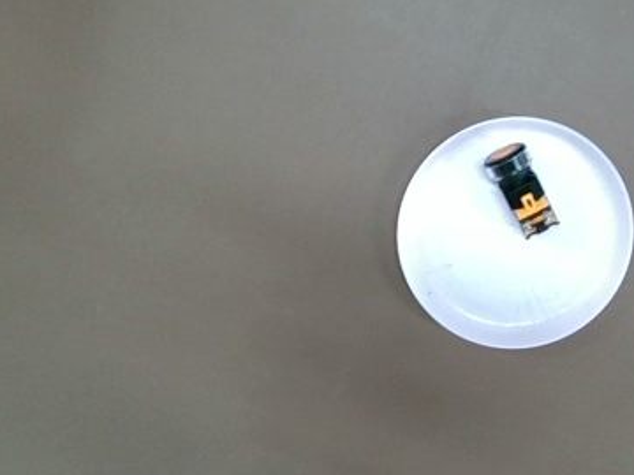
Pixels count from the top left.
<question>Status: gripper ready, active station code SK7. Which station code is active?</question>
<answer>SK7</answer>
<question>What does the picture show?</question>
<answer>A small black and orange part with a round end sits on a round white plate on a plain brownish surface.</answer>
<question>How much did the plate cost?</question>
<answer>I can't tell the plate's price from a photo.</answer>
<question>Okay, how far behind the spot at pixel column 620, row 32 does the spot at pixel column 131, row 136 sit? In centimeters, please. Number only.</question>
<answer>8.6</answer>
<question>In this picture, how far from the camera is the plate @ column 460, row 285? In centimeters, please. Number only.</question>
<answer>54.6</answer>
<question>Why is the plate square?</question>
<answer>The plate isn't square; it's round.</answer>
